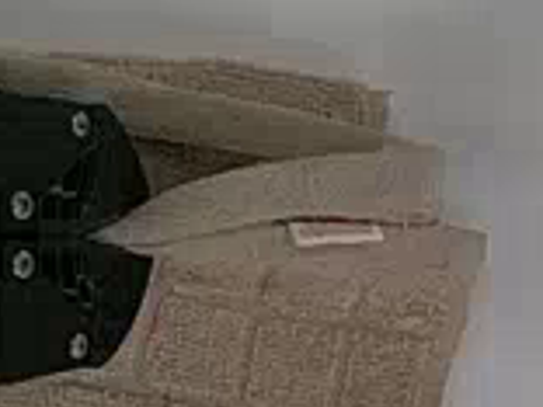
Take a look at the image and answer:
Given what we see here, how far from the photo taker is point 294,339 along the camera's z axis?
229 mm

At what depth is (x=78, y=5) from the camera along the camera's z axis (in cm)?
24.1

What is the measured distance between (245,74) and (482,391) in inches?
5.83

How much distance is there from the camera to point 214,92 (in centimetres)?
24.3

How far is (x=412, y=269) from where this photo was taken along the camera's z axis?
0.236 metres

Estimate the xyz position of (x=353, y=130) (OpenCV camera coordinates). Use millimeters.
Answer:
(26, -23, 235)

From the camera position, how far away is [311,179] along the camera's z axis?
8.86 inches

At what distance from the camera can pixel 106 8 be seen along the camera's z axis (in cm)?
24.4

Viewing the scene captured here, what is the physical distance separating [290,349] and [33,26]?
0.401ft

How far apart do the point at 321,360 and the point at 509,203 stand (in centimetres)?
9.9

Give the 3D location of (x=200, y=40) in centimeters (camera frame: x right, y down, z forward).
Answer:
(-2.1, -5.2, 24.9)

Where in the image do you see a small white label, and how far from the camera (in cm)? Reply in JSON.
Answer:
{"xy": [335, 234], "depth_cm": 23.2}

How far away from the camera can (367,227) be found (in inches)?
9.27

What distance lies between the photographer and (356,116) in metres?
0.254
